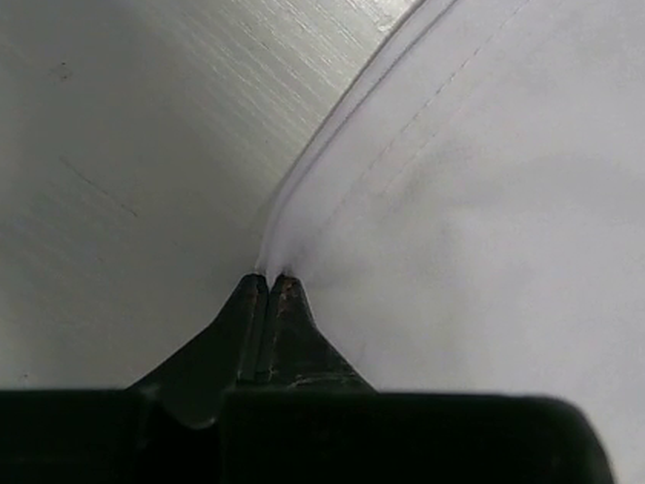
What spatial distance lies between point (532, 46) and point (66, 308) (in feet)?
0.40

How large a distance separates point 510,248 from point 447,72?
0.05 metres

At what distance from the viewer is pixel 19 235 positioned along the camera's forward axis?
0.13 metres

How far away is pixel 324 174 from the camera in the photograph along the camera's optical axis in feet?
0.45

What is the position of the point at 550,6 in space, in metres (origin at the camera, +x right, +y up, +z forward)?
(0.046, 0.047, 0.122)

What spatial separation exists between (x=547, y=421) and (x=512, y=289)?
0.433 feet

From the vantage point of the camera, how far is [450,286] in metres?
0.16

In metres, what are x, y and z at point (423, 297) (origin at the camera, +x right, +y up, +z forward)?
(0.026, -0.014, 0.158)

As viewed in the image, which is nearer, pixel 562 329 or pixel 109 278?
pixel 109 278

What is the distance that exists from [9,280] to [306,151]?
75mm

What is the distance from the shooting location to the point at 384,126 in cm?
13.2

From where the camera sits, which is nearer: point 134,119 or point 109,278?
point 134,119

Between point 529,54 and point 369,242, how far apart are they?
0.180ft

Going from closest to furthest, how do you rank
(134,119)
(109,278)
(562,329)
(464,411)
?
(464,411)
(134,119)
(109,278)
(562,329)

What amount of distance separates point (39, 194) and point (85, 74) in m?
0.03

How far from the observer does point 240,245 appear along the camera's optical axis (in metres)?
0.14

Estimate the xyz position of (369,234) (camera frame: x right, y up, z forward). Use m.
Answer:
(0.011, 0.002, 0.147)

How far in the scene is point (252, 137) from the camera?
12.8 cm

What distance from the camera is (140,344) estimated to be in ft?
0.50

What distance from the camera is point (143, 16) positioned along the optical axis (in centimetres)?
11.1

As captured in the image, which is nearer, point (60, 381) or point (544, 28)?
point (544, 28)

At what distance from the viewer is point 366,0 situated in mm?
116

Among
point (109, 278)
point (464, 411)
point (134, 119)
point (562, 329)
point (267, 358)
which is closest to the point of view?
point (464, 411)
